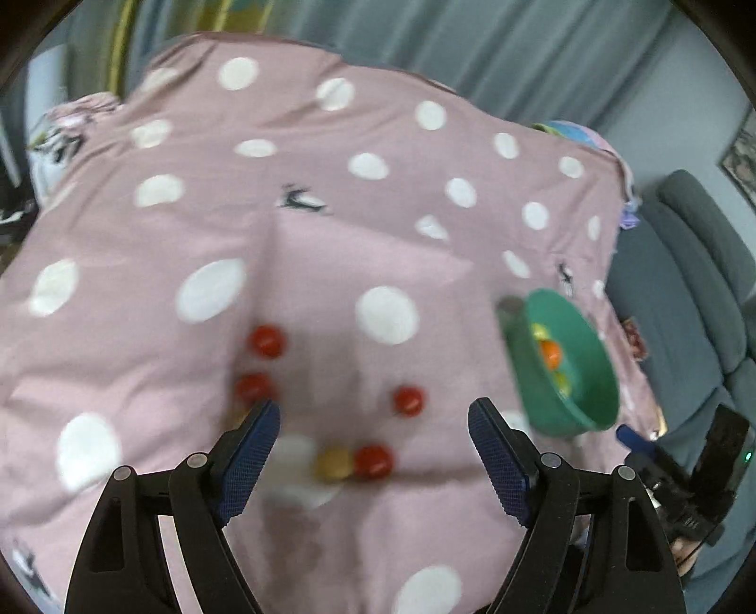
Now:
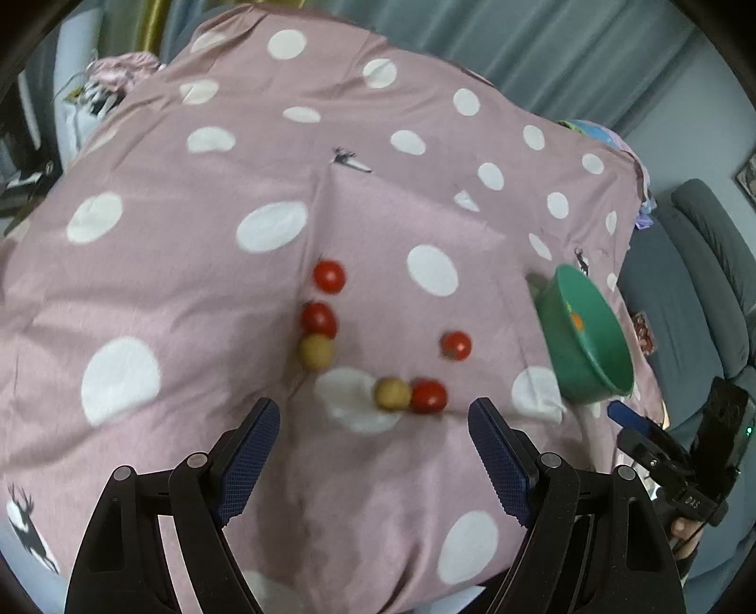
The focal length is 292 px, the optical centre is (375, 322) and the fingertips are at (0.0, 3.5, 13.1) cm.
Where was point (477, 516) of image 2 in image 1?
[433, 571]
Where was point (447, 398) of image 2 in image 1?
[395, 461]
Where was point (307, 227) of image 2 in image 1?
[247, 286]
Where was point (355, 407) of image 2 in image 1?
[294, 483]
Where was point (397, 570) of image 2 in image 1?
out of view
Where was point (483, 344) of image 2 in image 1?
[441, 394]
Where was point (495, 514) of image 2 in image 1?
[457, 565]
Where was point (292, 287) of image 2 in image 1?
[230, 356]
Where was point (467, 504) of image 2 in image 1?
[420, 562]
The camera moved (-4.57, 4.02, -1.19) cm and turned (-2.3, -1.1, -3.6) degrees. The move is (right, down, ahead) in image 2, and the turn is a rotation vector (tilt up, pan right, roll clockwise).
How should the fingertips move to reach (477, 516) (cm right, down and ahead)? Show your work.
In image 1: (433, 571)
Lens distortion: too large to triangulate
Estimated depth ≈ 19.2 cm
Right of the camera ≈ 8.5 cm
Down from the camera ≈ 16.1 cm
Offset = (right, down, depth) - fingertips = (8.5, 16.1, 19.2) - (0.0, 3.5, 13.1) = (8.5, 12.6, 6.1) cm
Between the fingers? no
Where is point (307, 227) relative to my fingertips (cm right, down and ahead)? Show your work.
In image 1: (247, 286)
Lens distortion: too large to triangulate
Estimated depth ≈ 23.9 cm
Right of the camera ≈ -5.8 cm
Down from the camera ≈ -8.3 cm
Offset = (right, down, depth) - fingertips = (-5.8, -8.3, 23.9) - (0.0, 3.5, 13.1) = (-5.8, -11.8, 10.8) cm
Between the fingers? no
